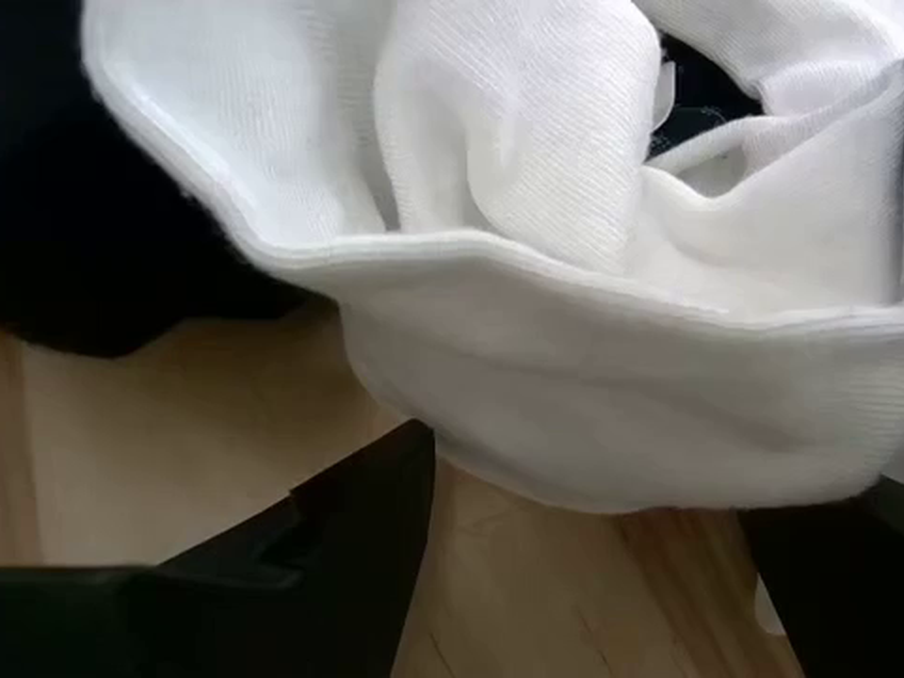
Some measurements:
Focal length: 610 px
Does pointing the jaws straight at the black garment at (x=68, y=247) require an upward or a downward shift in the gripper camera image? Reply in plain English. Up in the wrist-cam view.
In a straight line, how far is the white garment at (x=650, y=339) from the fingertips? Reply in plain English. 5.1 cm.
Tell me whether the black garment at (x=68, y=247) is left or right of the end effector. Reply in plain English. Left, as far as I can tell.
Compute the depth of the black garment at (x=68, y=247) in camera coordinates. Reply in plain English. About 8.6 cm.
